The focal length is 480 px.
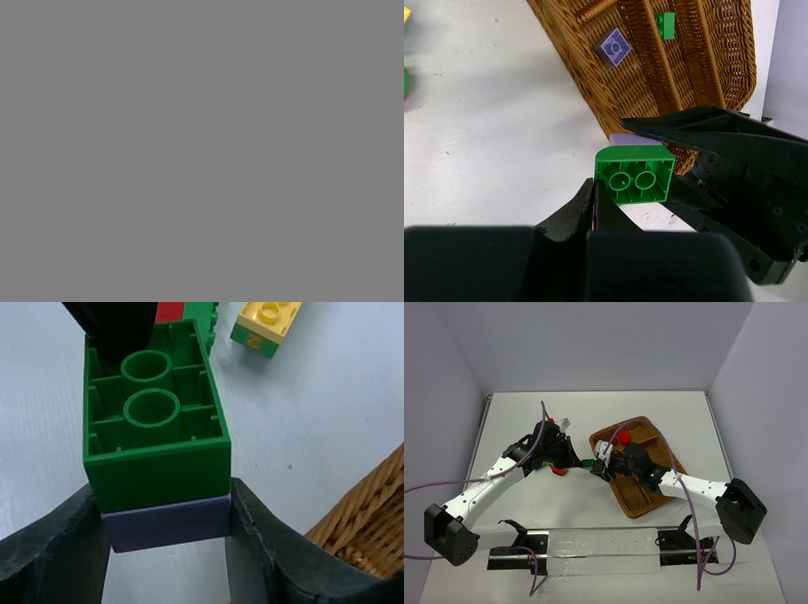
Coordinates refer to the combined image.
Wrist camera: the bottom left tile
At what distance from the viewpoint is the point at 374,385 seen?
34.6 cm

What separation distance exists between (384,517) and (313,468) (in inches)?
2.08

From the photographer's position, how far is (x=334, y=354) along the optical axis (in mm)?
349

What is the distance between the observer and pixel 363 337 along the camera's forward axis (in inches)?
14.09

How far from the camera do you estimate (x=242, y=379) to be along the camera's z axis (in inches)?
13.06

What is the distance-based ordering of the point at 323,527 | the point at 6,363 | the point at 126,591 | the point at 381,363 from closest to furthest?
the point at 323,527, the point at 126,591, the point at 6,363, the point at 381,363

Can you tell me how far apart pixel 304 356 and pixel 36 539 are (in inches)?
11.30

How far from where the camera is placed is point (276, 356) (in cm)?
34.2

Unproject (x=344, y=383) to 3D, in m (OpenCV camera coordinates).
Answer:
(0.103, -0.050, 0.342)

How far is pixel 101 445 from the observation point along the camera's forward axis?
0.107 m

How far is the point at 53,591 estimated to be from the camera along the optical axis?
0.082 metres

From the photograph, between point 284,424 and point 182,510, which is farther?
point 284,424

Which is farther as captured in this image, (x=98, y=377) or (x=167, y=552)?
(x=167, y=552)

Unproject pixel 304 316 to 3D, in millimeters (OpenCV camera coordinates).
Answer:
(77, -103, 356)

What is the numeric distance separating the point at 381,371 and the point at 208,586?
0.200 meters

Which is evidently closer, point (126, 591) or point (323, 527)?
point (323, 527)

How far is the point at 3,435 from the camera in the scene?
295 millimetres

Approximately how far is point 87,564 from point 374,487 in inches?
7.31

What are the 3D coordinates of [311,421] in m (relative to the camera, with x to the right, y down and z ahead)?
(0.075, -0.021, 0.329)

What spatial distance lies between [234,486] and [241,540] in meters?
0.037

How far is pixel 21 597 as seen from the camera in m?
0.068

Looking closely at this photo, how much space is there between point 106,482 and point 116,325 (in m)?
0.042

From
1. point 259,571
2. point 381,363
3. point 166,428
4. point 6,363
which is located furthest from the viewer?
point 381,363
